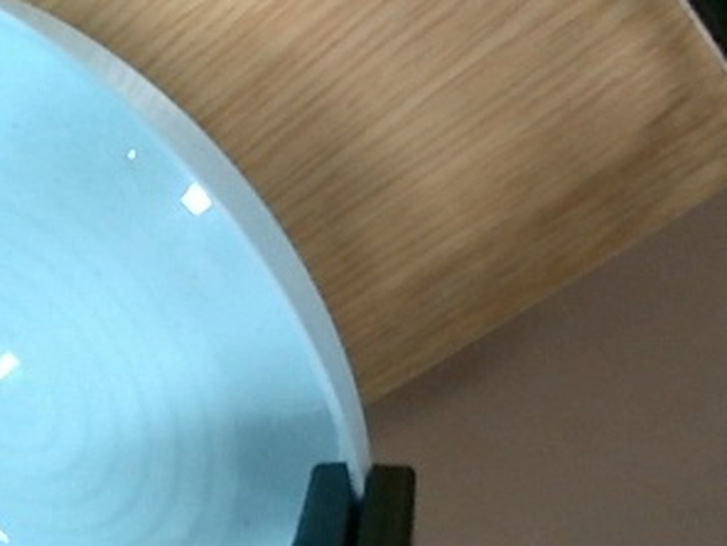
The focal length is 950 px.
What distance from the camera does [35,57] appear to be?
161mm

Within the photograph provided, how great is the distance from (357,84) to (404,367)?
0.069 metres

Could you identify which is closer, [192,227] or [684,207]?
[192,227]

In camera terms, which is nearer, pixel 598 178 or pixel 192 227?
pixel 192 227

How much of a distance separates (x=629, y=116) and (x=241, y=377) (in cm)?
9.4

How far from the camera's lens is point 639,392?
1.308ft

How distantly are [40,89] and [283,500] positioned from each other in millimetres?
87

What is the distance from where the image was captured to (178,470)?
7.84 inches

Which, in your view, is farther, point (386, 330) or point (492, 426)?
point (492, 426)

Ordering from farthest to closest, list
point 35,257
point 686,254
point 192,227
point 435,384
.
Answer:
1. point 435,384
2. point 686,254
3. point 35,257
4. point 192,227

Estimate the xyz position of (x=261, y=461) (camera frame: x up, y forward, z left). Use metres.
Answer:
(-0.035, 0.185, 0.019)

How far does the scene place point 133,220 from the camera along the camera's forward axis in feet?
0.571

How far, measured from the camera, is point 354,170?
21.0 cm

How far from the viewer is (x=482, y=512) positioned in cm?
44.0

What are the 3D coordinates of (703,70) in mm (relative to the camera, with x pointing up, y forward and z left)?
(41, 185, -69)

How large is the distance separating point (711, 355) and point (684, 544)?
96mm

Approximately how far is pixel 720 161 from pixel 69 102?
128 millimetres

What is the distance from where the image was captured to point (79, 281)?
0.189 metres

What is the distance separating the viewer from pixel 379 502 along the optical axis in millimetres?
148

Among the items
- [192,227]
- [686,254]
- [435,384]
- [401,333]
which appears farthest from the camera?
[435,384]

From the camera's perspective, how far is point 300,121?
20.7cm

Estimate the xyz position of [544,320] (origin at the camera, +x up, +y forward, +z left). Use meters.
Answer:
(-0.019, 0.393, -0.075)

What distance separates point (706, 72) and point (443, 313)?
7.9cm
